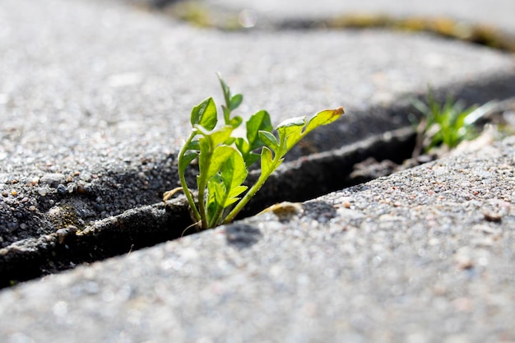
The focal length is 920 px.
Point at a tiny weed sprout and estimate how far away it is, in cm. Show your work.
Position in the image: (235, 156)
Opposite edges: (163, 199), (341, 107)
Apparent span = √((341 − 163)² + (199 − 107)²) = 200 px
Physical span ≈ 5.6 cm
Depth = focal length × physical span / apparent span = 920 × 5.6 / 200 = 25.8 cm
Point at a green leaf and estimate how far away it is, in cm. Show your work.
Position in the image: (213, 198)
Opposite edges: (210, 220), (214, 178)
Apparent span = √((214 − 210)² + (220 − 178)²) = 42 px
Physical span ≈ 1.2 cm
Depth = focal length × physical span / apparent span = 920 × 1.2 / 42 = 26.3 cm
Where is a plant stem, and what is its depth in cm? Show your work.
Position in the image: (184, 180)
Opposite edges: (191, 133), (197, 220)
Apparent span = √((197 − 191)² + (220 − 133)²) = 87 px
Physical span ≈ 2.5 cm
Depth = focal length × physical span / apparent span = 920 × 2.5 / 87 = 26.4 cm
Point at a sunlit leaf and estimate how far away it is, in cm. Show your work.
Position in the image: (234, 170)
Opposite edges: (229, 191), (237, 150)
Apparent span = √((237 − 229)² + (191 − 150)²) = 42 px
Physical span ≈ 1.1 cm
Depth = focal length × physical span / apparent span = 920 × 1.1 / 42 = 24.1 cm
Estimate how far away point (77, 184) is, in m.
0.272
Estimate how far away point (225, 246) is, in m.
0.231
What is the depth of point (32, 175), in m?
0.273
